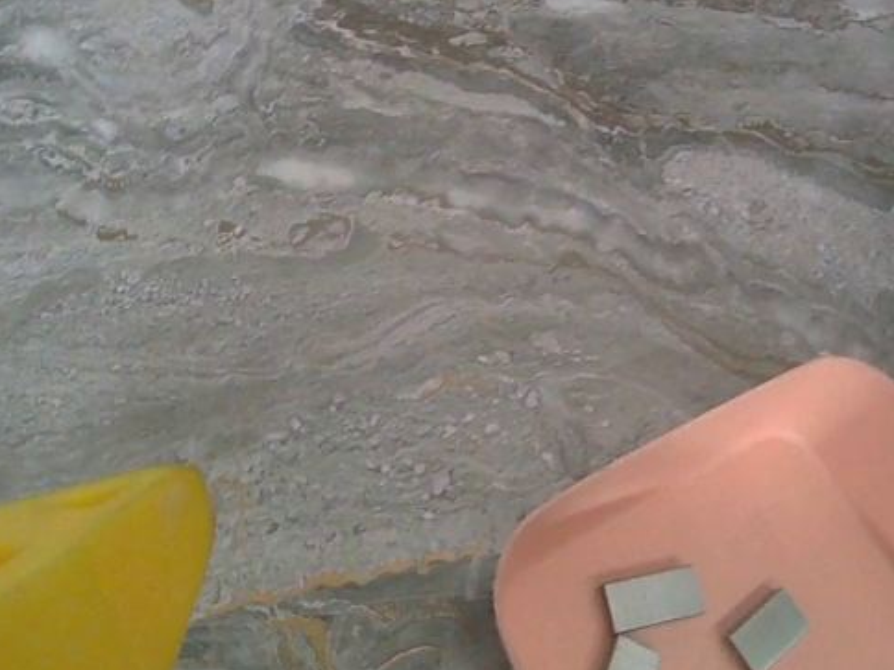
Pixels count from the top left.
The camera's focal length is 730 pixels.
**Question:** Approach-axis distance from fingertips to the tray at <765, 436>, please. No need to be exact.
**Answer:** ~5 in

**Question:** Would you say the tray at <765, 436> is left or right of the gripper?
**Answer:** right

